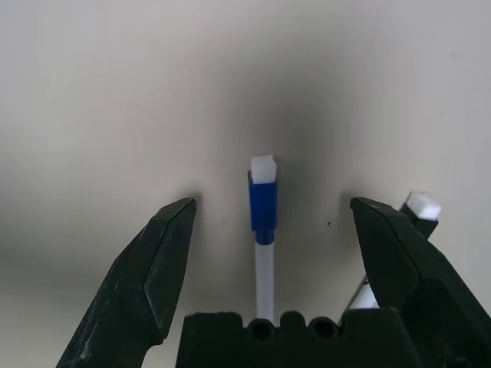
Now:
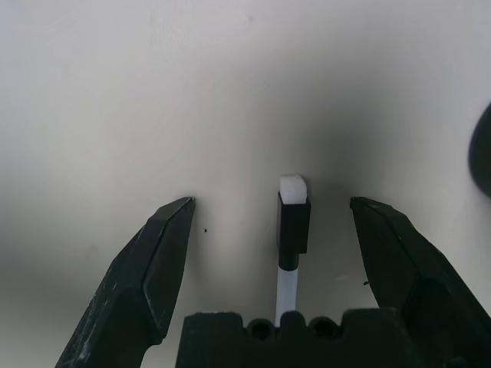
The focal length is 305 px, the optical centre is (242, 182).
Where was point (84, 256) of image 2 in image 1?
[216, 228]
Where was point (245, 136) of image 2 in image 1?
[402, 155]
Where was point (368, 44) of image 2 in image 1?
out of view
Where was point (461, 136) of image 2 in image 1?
out of view
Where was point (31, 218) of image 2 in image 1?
[185, 186]
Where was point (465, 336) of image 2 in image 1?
on the gripper
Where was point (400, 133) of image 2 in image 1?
out of view
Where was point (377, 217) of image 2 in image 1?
on the gripper
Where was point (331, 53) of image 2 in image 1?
out of view
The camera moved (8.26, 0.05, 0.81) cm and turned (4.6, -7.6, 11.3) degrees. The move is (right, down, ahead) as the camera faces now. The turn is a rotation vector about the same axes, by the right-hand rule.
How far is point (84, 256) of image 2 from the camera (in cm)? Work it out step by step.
In image 1: (216, 228)
Lens distortion: small
Corrected for the turn = (216, 228) rotated by (-4.6, 7.6, -11.3) degrees = (268, 254)
Shift in x = 268 - 84 = 184 px
Pixels from centre = 268 - 242 = 26 px
Depth = (focal length * move right - pixels from centre * move ahead) / shift = (305 * 8.26 - 26 * 0.81) / 184 = (2519.3 - 21.06) / 184 = 2498.24 / 184 = 13.6 cm
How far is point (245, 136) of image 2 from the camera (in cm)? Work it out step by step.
In image 1: (402, 155)
Lens distortion: small
Corrected for the turn = (402, 155) rotated by (-4.6, 7.6, -11.3) degrees = (449, 141)
Shift in x = 449 - 245 = 204 px
Pixels from centre = 449 - 242 = 207 px
Depth = (focal length * move right - pixels from centre * move ahead) / shift = (305 * 8.26 - 207 * 0.81) / 204 = (2519.3 - 167.67) / 204 = 2351.63 / 204 = 11.5 cm
